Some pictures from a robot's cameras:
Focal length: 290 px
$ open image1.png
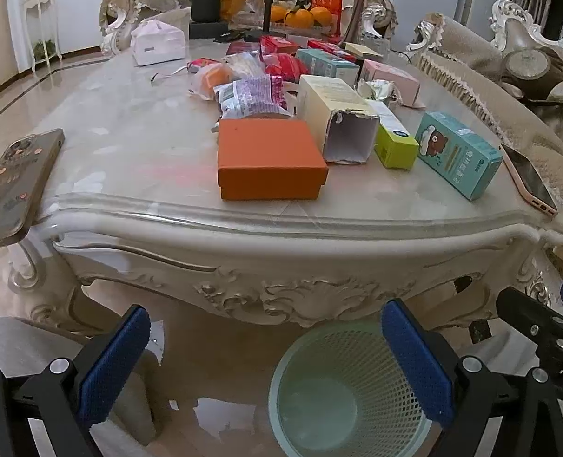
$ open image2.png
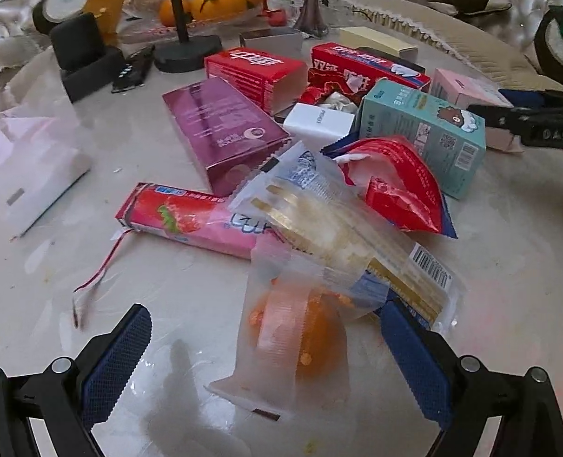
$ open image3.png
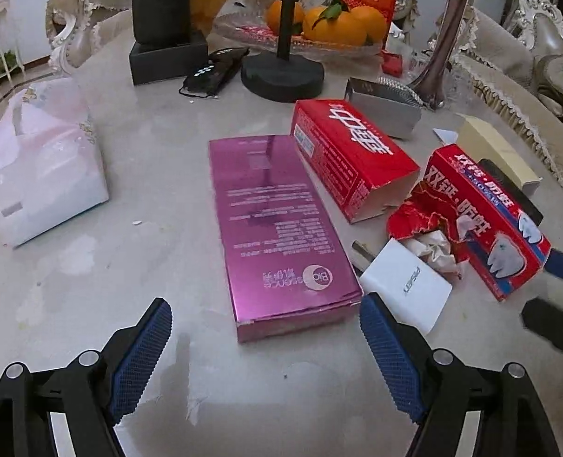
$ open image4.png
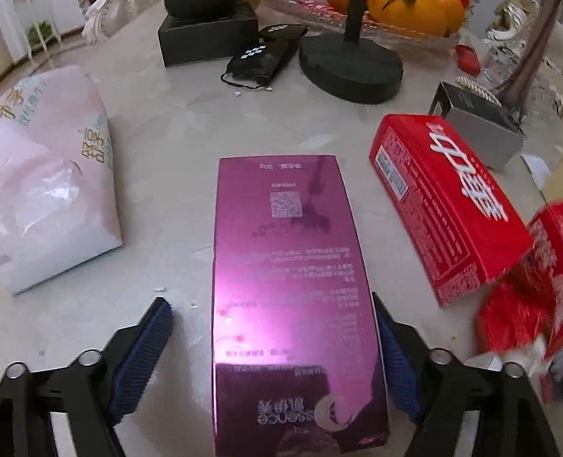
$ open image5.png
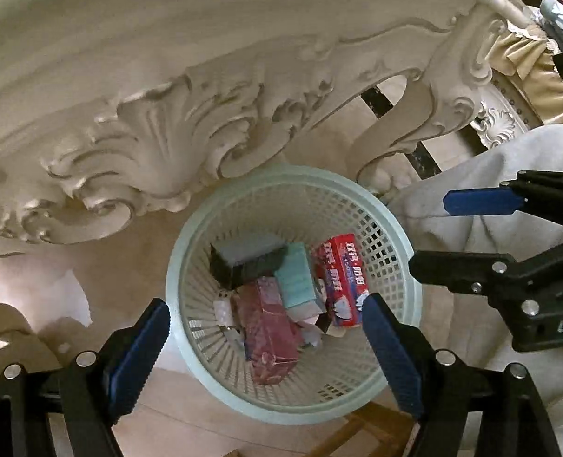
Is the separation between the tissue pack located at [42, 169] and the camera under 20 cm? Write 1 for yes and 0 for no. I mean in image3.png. 1
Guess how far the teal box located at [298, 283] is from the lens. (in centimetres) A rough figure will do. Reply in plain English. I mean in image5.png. It's roughly 33 cm from the lens.
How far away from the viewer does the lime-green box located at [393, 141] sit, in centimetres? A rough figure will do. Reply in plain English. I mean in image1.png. It's roughly 22 cm from the lens.
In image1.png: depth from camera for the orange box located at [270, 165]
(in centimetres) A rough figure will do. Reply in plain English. Roughly 18 cm from the viewpoint.
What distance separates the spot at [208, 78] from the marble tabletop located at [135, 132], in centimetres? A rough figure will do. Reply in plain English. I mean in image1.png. My estimate is 10 cm.
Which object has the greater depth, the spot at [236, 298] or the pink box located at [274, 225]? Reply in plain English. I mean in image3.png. The pink box located at [274, 225] sits farther back.
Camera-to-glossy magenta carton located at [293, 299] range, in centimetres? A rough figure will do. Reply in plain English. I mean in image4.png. Approximately 10 cm.
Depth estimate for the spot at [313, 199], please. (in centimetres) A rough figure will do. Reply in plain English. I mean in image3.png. It's roughly 15 cm from the lens.
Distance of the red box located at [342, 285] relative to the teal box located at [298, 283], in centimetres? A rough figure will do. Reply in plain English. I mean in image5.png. Roughly 5 cm in a straight line.
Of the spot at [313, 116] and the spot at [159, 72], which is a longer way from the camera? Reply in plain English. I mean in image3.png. The spot at [159, 72].
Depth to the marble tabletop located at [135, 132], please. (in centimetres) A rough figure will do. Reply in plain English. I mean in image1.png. Depth: 24 cm.
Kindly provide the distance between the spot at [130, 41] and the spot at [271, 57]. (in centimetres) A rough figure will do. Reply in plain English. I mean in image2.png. About 32 cm, straight-line.
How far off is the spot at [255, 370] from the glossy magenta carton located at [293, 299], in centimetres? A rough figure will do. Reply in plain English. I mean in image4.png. ~3 cm
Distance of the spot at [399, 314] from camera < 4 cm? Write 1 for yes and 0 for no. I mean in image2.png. 0
